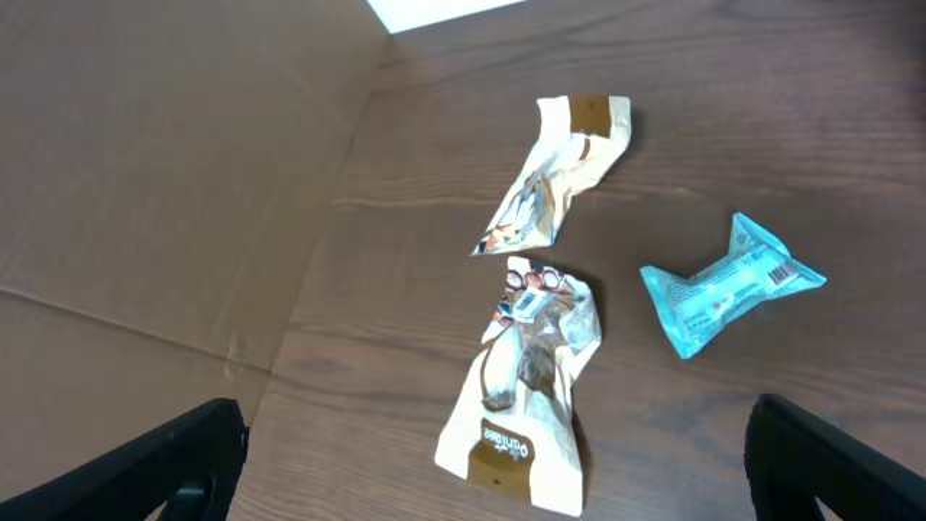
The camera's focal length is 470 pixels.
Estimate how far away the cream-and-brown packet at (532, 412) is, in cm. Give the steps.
Actual size ≈ 20.0 cm
Edge pixels: (503, 492), (581, 283)
Size in the image = √((581 − 503)² + (492 − 283)²) = 223 px
Depth = focal length × actual size ÷ size in the image = 470 × 20.0 ÷ 223 = 42.2 cm
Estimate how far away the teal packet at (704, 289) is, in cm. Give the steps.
Actual size ≈ 11.3 cm
Edge pixels: (659, 314), (785, 246)
Size in the image = √((785 − 659)² + (314 − 246)²) = 143 px
Depth = focal length × actual size ÷ size in the image = 470 × 11.3 ÷ 143 = 37.1 cm
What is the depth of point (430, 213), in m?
0.614
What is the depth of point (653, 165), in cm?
49.8
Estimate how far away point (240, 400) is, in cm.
59.2
